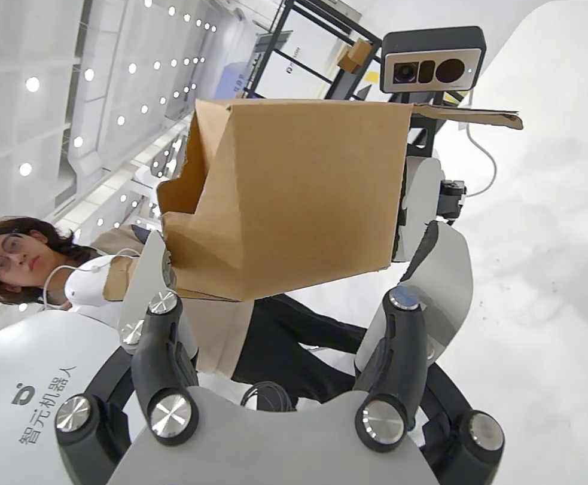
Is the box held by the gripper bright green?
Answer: No, the box held by the gripper is brown.
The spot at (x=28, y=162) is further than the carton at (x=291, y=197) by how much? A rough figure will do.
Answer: 3472 millimeters
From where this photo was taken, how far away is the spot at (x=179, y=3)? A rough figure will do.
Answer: 4784 millimeters
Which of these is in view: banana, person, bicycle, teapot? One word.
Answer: Person
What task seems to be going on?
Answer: The robot seems to be gripping and moving a cardboard box.
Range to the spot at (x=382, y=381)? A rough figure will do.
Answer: 71 millimeters
